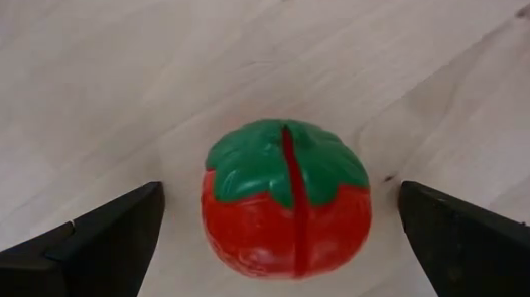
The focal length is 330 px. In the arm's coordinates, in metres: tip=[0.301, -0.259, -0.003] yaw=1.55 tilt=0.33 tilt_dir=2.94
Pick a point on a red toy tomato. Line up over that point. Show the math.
Red toy tomato: at (285, 198)
Going straight down, the gripper lands at: (272, 195)
Gap right in the picture ≈ -0.003 m
Gap up in the picture ≈ 0.007 m
Picture right, in the arm's axes = (cos(yaw), sin(yaw)) = (cos(1.55), sin(1.55)) = (0.021, 1.000)
Picture up, in the arm's axes = (-sin(yaw), cos(yaw)) = (-1.000, 0.021)
Move = gap right · picture right + gap up · picture up = -0.003 · (0.021, 1.000) + 0.007 · (-1.000, 0.021) = (-0.007, -0.003) m
Target = tip + move = (0.301, -0.259) + (-0.007, -0.003) = (0.294, -0.262) m
Distance to move = √((-0.007)² + (-0.003)²) = 0.008 m
Lined up to begin with (within 0.02 m)? 0.008 < 0.02, so yes
